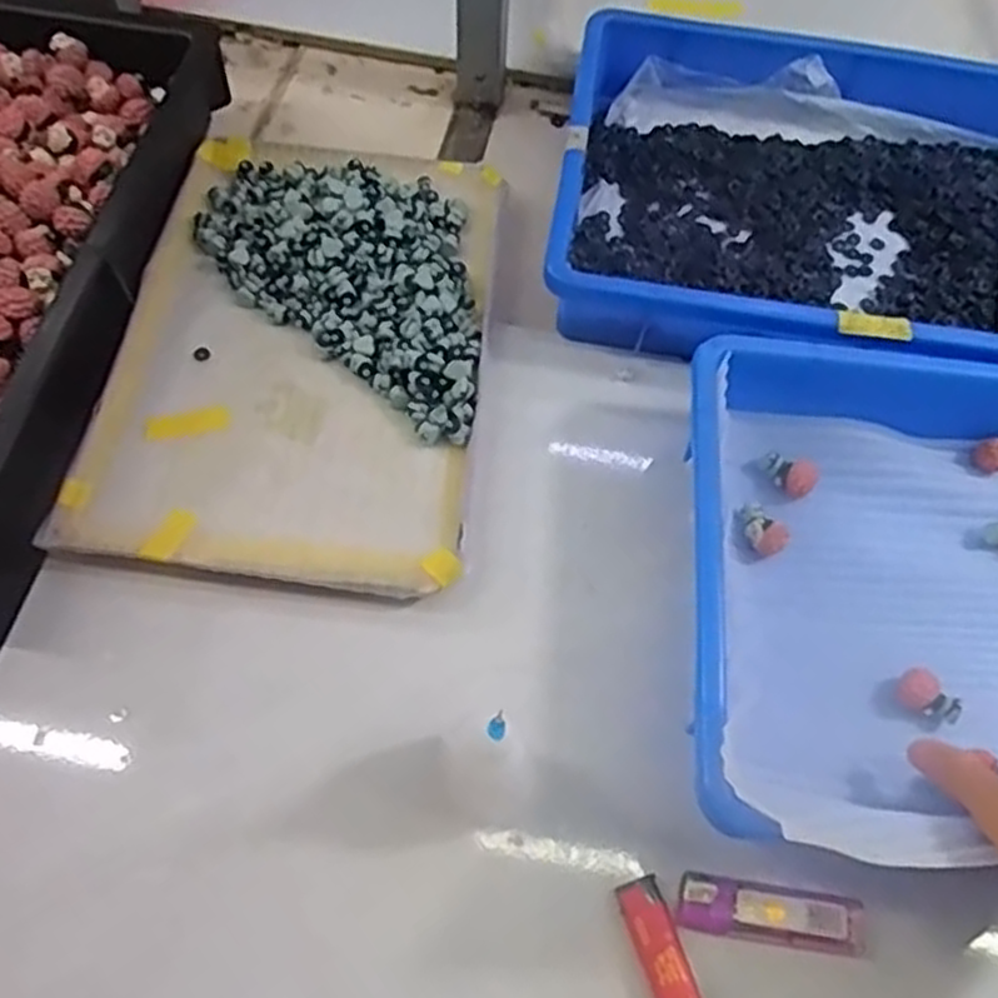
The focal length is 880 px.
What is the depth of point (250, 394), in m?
0.487
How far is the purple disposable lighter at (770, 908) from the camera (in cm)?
37.9
